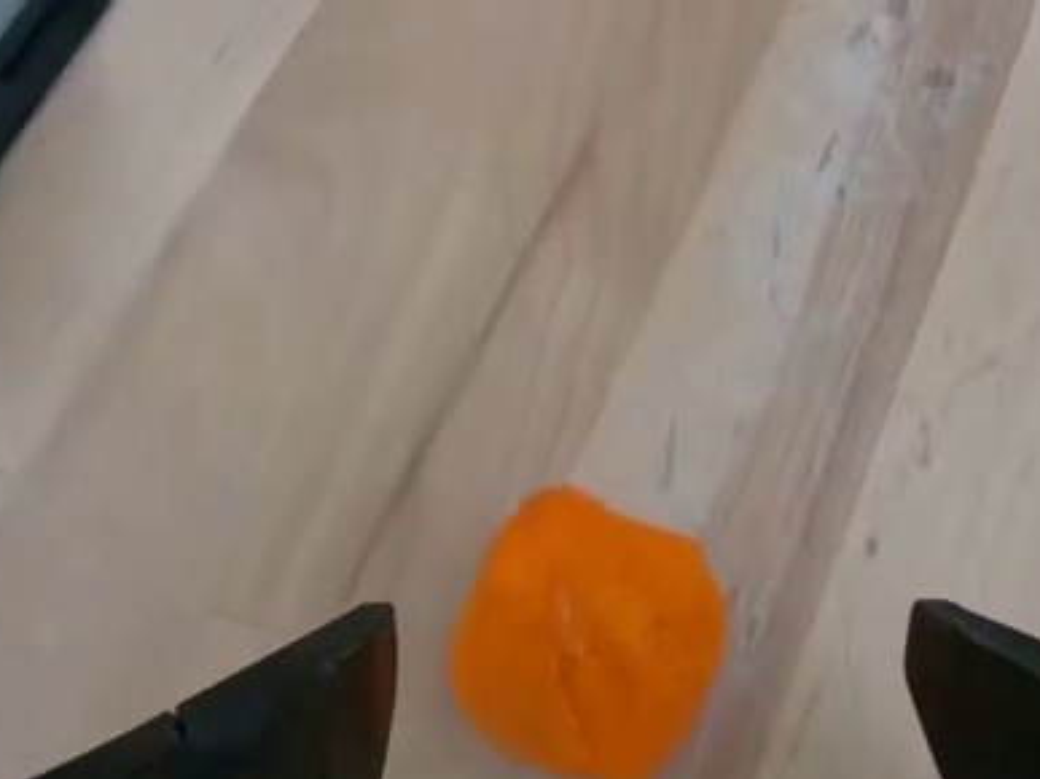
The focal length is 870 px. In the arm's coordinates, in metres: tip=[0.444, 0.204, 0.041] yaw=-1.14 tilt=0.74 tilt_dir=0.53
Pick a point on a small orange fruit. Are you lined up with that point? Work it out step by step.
Small orange fruit: pixel (584, 637)
Where the gripper would land if it went straight down: (649, 643)
Offset right in the picture: about -0.009 m
Offset up in the picture: about 0.001 m
Picture right, in the arm's axes = (cos(yaw), sin(yaw)) = (cos(-1.14), sin(-1.14)) = (0.418, -0.909)
Picture up, in the arm's axes = (-sin(yaw), cos(yaw)) = (0.909, 0.418)
Move = offset right * picture right + offset up * picture up = -0.009 * (0.418, -0.909) + 0.001 * (0.909, 0.418) = (-0.003, 0.009) m
Target = tip + move = (0.444, 0.204) + (-0.003, 0.009) = (0.441, 0.213) m
Distance to move = sqrt((-0.003)^2 + 0.009^2) = 0.009 m
Lined up (within 0.02 m)? 0.009 < 0.02, so yes
